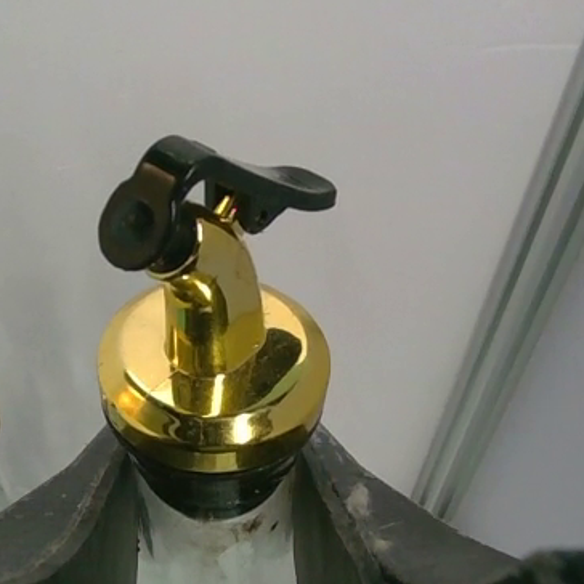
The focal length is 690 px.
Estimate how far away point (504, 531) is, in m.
0.57
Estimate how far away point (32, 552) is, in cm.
7.4
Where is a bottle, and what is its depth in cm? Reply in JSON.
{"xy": [212, 355], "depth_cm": 9.6}
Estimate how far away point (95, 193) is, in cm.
37.2
